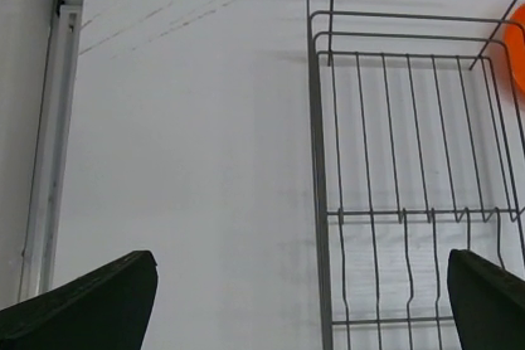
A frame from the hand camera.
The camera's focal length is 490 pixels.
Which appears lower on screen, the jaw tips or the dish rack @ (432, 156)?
In the image, the jaw tips appear lower than the dish rack @ (432, 156).
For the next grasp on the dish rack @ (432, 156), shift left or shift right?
Measured against the claw, the dish rack @ (432, 156) lies right.
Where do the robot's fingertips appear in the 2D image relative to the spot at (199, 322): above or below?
The robot's fingertips appear above the spot at (199, 322) in the 2D image.
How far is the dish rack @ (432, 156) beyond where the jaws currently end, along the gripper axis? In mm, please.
Along the gripper's pointing direction, the dish rack @ (432, 156) lies ahead of the fingertips by 311 millimetres.
